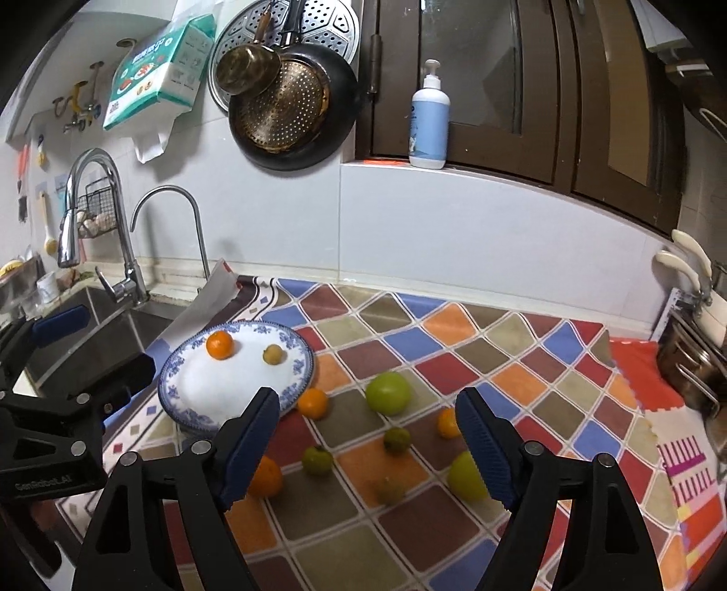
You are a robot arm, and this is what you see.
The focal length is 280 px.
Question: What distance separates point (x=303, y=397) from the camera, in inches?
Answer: Approx. 11.3 inches

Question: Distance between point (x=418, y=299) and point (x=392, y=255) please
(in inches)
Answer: Approx. 3.3 inches

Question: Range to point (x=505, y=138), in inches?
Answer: Approx. 14.9 inches

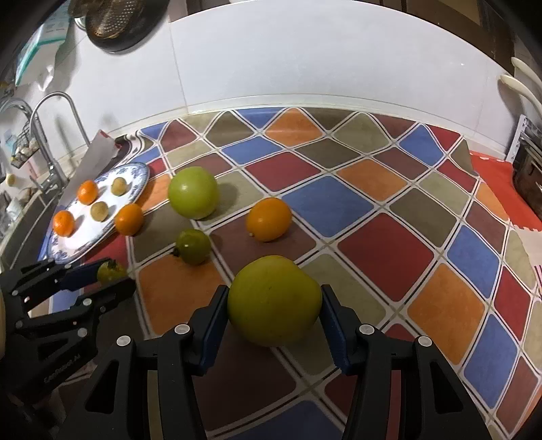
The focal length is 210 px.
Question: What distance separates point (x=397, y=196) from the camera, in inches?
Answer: Approx. 7.8 inches

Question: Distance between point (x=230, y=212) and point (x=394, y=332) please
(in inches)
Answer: Approx. 6.9 inches

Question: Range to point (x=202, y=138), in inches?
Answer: Approx. 13.1 inches

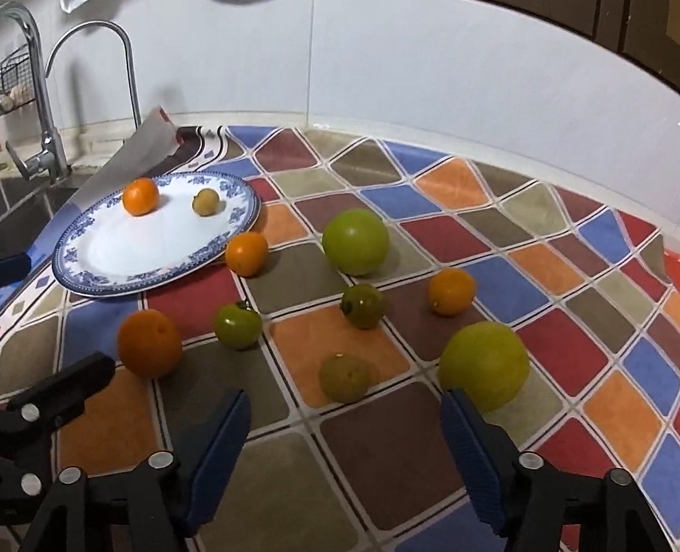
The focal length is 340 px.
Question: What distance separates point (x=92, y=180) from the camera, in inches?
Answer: Approx. 13.3 inches

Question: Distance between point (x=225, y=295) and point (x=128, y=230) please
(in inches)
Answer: Approx. 6.2 inches

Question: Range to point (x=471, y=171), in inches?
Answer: Approx. 14.8 inches

